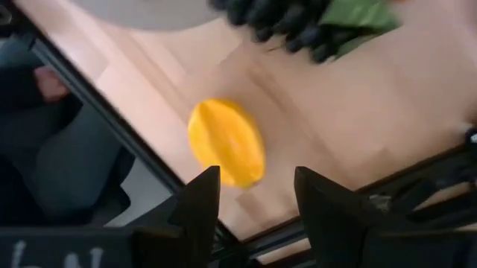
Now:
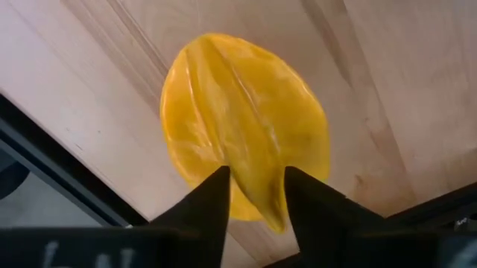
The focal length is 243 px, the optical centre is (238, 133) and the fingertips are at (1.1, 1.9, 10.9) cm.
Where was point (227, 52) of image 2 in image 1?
[212, 108]
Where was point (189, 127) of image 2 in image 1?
[199, 138]
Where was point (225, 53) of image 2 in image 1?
[211, 108]
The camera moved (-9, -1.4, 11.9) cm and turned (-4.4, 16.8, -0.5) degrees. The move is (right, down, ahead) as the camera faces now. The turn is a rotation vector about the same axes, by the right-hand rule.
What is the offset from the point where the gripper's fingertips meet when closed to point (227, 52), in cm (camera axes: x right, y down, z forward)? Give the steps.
Same point in image 1: (212, 108)
Lens distortion: small
Corrected for the turn = (212, 108) rotated by (4.4, -16.8, 0.5) degrees = (135, 85)
Disparity in x = 135 − 227 = -92 px
Pixels from centre = 135 − 238 = -103 px
Depth = (focal length × move right − pixels from centre × move ahead) / disparity = (243 × (-9) − (-103) × 11.9) / (-92) = (-2187 − (-1225.7)) / (-92) = -961.3 / (-92) = 10.4 cm
Right of the camera = (x − centre x) × depth / focal length = (227 − 238) × 10.4 / 243 = -0.5 cm
Down from the camera = (y − centre y) × depth / focal length = (52 − 133) × 10.4 / 243 = -3.5 cm
From the fingertips = (right, down, depth) − fingertips = (-0.5, -3.5, 10.4) − (1.1, 1.9, 10.9) = (-1.6, -5.4, -0.5) cm
If I closed now, would that point be between the fingertips? no
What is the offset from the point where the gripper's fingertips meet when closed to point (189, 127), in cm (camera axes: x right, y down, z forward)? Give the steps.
Same point in image 1: (199, 138)
Lens distortion: small
Corrected for the turn = (199, 138) rotated by (4.4, -16.8, 0.5) degrees = (120, 118)
Disparity in x = 120 − 189 = -69 px
Pixels from centre = 120 − 238 = -118 px
Depth = (focal length × move right − pixels from centre × move ahead) / disparity = (243 × (-9) − (-118) × 11.9) / (-69) = (-2187 − (-1404.2)) / (-69) = -782.8 / (-69) = 11.3 cm
Right of the camera = (x − centre x) × depth / focal length = (189 − 238) × 11.3 / 243 = -2.3 cm
Down from the camera = (y − centre y) × depth / focal length = (127 − 133) × 11.3 / 243 = -0.3 cm
From the fingertips = (right, down, depth) − fingertips = (-2.3, -0.3, 11.3) − (1.1, 1.9, 10.9) = (-3.4, -2.2, 0.4) cm
If I closed now, would that point be between the fingertips? no
